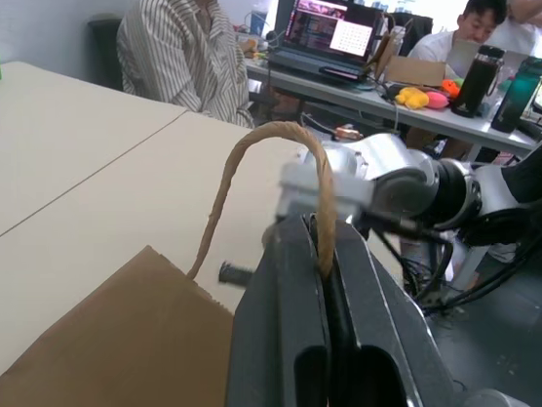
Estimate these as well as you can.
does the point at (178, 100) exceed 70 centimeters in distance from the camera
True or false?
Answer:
true
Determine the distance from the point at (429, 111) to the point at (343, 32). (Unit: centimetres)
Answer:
48.3
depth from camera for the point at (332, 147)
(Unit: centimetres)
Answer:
31.3
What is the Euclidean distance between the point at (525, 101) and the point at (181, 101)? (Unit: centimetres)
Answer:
100.6
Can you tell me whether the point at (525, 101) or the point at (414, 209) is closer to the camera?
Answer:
point at (414, 209)
